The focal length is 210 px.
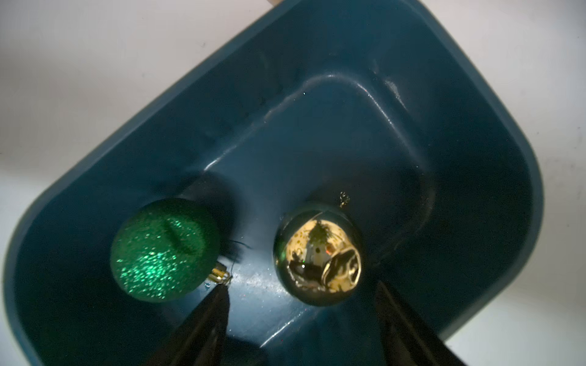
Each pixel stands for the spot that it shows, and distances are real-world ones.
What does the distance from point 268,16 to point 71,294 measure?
0.197 metres

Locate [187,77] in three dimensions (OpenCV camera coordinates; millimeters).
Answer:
(-58, -51, 108)

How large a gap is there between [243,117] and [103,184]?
3.79 inches

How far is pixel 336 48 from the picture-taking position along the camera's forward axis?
144 mm

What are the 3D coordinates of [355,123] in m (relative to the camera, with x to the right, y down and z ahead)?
(0.047, -0.042, 0.165)

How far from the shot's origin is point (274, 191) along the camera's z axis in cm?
16.6

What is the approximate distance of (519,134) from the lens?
3.80 inches

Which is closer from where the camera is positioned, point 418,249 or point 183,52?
point 418,249

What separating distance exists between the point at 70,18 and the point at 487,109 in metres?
0.309

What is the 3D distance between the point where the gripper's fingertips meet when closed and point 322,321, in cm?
7.9

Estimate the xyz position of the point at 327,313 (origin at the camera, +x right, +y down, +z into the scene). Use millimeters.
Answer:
(24, 96, 157)

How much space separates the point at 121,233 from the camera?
120mm

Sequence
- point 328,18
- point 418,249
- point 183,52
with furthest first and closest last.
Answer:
point 183,52 → point 418,249 → point 328,18

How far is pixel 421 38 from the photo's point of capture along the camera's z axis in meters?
0.106

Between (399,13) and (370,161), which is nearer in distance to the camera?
(399,13)

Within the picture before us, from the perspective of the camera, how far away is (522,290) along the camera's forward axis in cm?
16.7

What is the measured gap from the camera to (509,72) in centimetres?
17.5

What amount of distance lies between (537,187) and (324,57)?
0.138 meters

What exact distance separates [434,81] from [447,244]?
95 mm

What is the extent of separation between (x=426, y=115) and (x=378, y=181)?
54mm

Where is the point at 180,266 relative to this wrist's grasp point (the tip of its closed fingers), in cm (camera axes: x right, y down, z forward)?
(-6.7, -0.4, 2.1)

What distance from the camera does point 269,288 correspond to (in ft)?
0.530

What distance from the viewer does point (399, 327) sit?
0.077m

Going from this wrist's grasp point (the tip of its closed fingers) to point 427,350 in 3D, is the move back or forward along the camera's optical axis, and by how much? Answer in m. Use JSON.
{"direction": "back", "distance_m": 0.033}

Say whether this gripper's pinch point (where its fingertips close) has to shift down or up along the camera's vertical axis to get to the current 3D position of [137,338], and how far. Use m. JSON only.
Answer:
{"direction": "down", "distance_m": 0.055}

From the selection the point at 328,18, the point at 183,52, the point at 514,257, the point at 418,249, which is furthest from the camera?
the point at 183,52

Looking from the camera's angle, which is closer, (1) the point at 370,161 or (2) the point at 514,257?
(2) the point at 514,257
